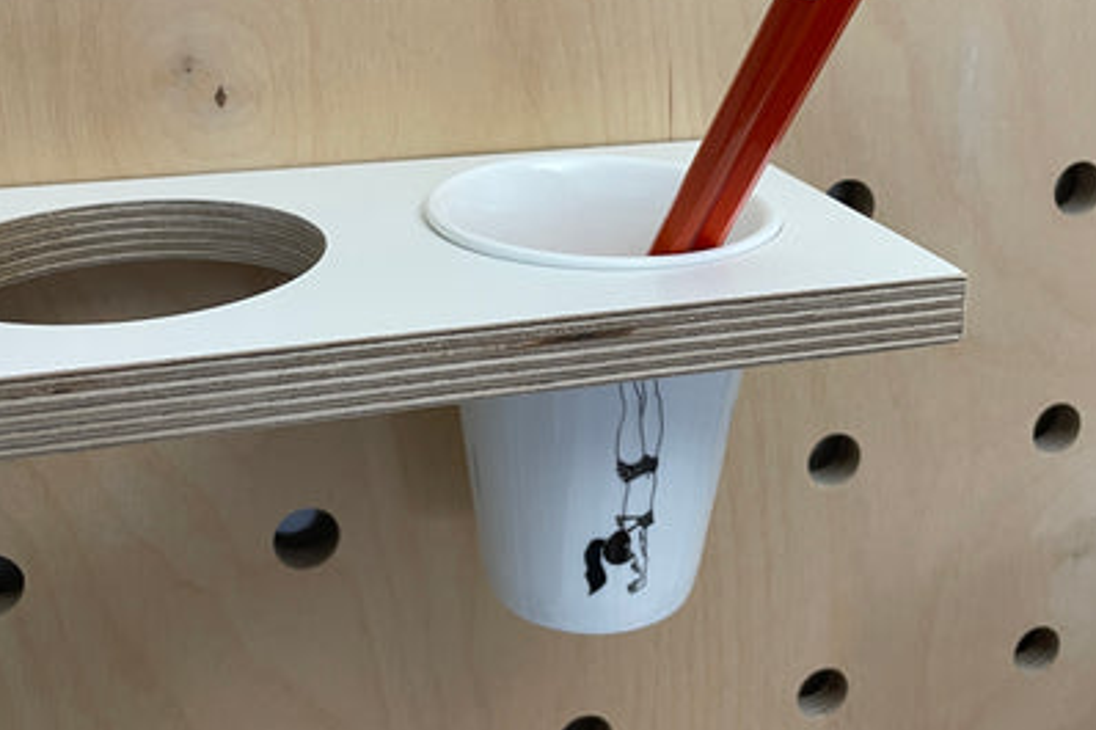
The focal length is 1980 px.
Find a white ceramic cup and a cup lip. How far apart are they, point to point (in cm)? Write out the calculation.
White ceramic cup: at (590, 444), depth ≈ 39.7 cm
Cup lip: at (585, 260), depth ≈ 36.7 cm
Difference in the image plane ≈ 3.9 cm
Depth difference = 39.7 - 36.7 = 3.0 cm
Straight-line distance = sqrt(difference in the image plane^2 + depth difference^2) = sqrt(3.9^2 + 3.0^2) = 4.9 cm
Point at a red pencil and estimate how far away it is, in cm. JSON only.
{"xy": [761, 64], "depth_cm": 36.7}
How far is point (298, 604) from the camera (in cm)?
46.3
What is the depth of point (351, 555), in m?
0.463
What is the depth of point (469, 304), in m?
0.353
